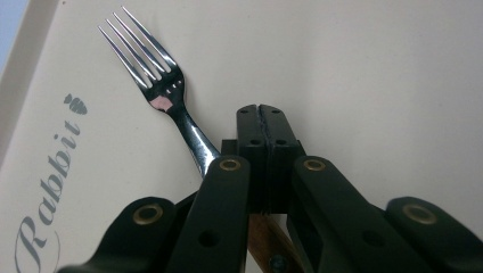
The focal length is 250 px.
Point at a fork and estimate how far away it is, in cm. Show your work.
Position in the image: (163, 87)
Edge pixels: (148, 101), (184, 77)
Apparent size = sqrt((184 - 148)^2 + (101 - 77)^2) = 43 px
Actual size: about 2.3 cm
Depth = focal length * actual size / apparent size = 250 * 2.3 / 43 = 13.4 cm
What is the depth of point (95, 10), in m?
0.16
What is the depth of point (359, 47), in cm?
10.9
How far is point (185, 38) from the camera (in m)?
0.13
